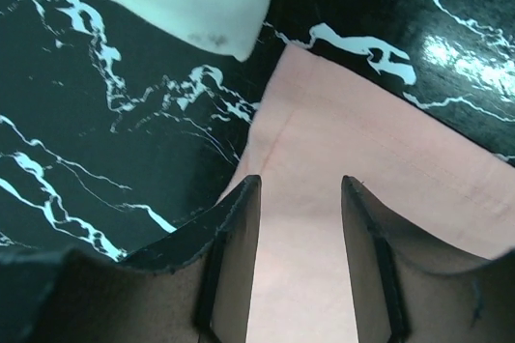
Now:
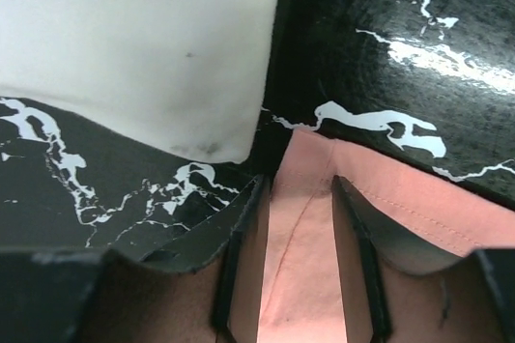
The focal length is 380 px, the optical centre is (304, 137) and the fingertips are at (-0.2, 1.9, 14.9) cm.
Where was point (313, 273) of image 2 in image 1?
[292, 176]
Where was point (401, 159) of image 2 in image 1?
[376, 82]
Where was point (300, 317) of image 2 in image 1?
[275, 213]
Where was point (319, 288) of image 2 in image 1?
[295, 191]
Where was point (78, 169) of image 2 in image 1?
[114, 61]
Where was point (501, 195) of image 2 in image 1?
[460, 125]
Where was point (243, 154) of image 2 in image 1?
[245, 53]
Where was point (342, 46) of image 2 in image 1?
out of view
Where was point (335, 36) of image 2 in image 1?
out of view
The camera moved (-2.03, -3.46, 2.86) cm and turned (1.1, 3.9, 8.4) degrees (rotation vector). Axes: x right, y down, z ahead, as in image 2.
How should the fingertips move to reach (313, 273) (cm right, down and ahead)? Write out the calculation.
Match in image 1: (292, 176)
Lens distortion: small
Without the rotation = (292, 176) rotated by (-1.1, -3.9, -8.4) degrees = (272, 187)
Shift in y = 187 - 273 = -86 px
Pixels from centre = 187 - 137 = 50 px
Depth = (focal length × move down - pixels from centre × move ahead) / shift = (380 × (-3.46) - 50 × 2.86) / (-86) = (-1314.8 - 143) / (-86) = -1457.8 / (-86) = 17.0 cm
Right of the camera = (x - centre x) × depth / focal length = (313 - 304) × 17.0 / 380 = 0.4 cm
Down from the camera = (y - centre y) × depth / focal length = (273 - 137) × 17.0 / 380 = 6.1 cm
From the fingertips = (right, down, depth) - fingertips = (0.4, 6.1, 17.0) - (-0.2, 1.9, 14.9) = (0.6, 4.2, 2.1) cm
Between the fingers? no
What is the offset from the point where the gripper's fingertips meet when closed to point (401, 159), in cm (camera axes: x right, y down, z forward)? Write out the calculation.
Match in image 1: (376, 82)
Lens distortion: small
Without the rotation = (376, 82) rotated by (-1.1, -3.9, -8.4) degrees = (341, 82)
Shift in y = 82 - 159 = -77 px
Pixels from centre = 82 - 137 = -55 px
Depth = (focal length × move down - pixels from centre × move ahead) / shift = (380 × (-3.46) - (-55) × 2.86) / (-77) = (-1314.8 - (-157.3)) / (-77) = -1157.5 / (-77) = 15.0 cm
Right of the camera = (x - centre x) × depth / focal length = (401 - 304) × 15.0 / 380 = 3.8 cm
Down from the camera = (y - centre y) × depth / focal length = (159 - 137) × 15.0 / 380 = 0.9 cm
From the fingertips = (right, down, depth) - fingertips = (3.8, 0.9, 15.0) - (-0.2, 1.9, 14.9) = (4.0, -1.0, 0.1) cm
Between the fingers? maybe
